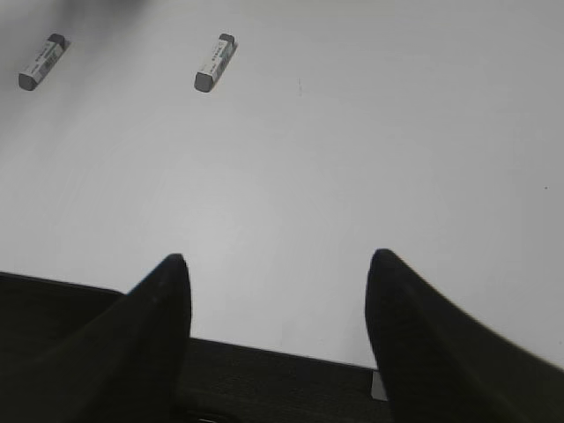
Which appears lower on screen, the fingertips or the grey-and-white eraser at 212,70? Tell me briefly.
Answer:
In the image, the fingertips appear lower than the grey-and-white eraser at 212,70.
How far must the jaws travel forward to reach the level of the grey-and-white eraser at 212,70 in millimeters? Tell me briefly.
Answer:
319 mm or so.
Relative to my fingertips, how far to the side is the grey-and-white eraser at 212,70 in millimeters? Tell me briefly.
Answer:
Roughly 56 mm left for the grey-and-white eraser at 212,70.
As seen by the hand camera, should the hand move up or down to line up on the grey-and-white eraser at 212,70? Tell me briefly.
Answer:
The gripper should go up.
